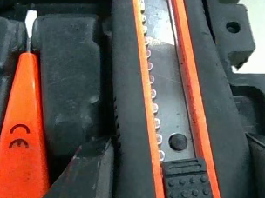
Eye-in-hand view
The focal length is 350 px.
Camera-to-thin red screwdriver seen at (17,170) range?
1: 9 cm
2: 17 cm

1: 9 cm

Depth of the orange-and-black utility knife seen at (173,93) from the viewer?
1: 11 cm
2: 5 cm

1: 11 cm

How far off is the spot at pixel (167,41) from whoever took this picture?
1: 11 cm
2: 16 cm
3: 23 cm

1: 11 cm

distance from camera to the spot at pixel (13,53)?
1: 43 cm
2: 5 cm
3: 22 cm
4: 11 cm

4: 11 cm

How far off is the spot at pixel (190,36) from the spot at pixel (13,53)?
1: 5 cm
2: 20 cm
3: 3 cm
4: 10 cm

1: 5 cm

So how far is the thin red screwdriver seen at (17,170) from the orange-and-black utility knife seen at (173,93)?
1: 5 cm
2: 3 cm

1: 5 cm

What's the camera depth reading for the spot at pixel (235,15)?
1: 11 cm
2: 7 cm
3: 19 cm
4: 31 cm

1: 11 cm

What is the distance between the camera and the spot at pixel (190,36)?
1: 11 cm
2: 7 cm

1: 11 cm

